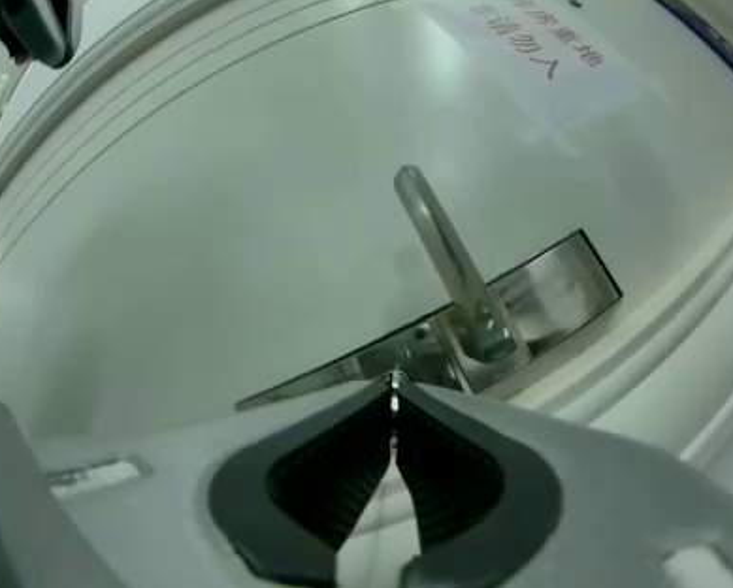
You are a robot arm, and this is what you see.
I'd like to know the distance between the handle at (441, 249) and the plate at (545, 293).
It comes to 104 millimetres.

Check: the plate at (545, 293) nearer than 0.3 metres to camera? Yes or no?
Yes

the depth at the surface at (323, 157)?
It's roughly 258 millimetres from the lens.

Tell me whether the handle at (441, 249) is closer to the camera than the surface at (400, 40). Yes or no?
Yes

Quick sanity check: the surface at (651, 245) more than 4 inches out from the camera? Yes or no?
Yes

